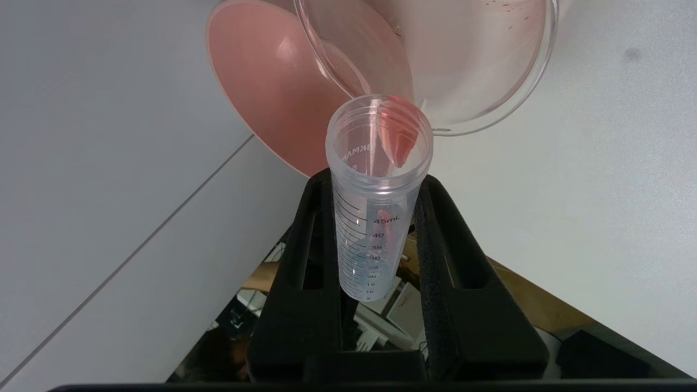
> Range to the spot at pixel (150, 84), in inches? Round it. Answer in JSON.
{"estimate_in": 11}
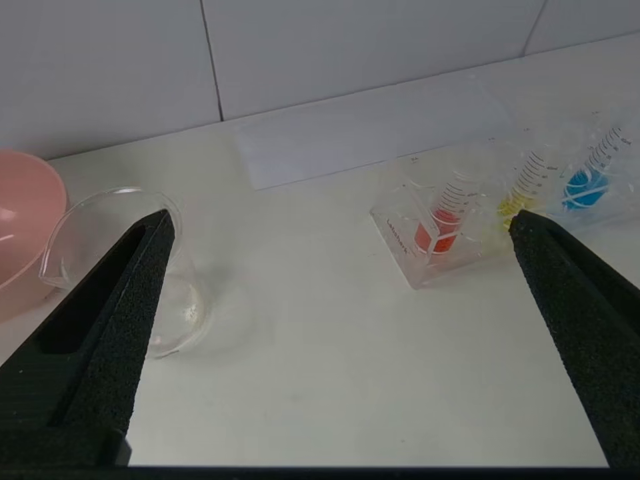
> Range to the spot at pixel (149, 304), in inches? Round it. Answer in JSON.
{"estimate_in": 4}
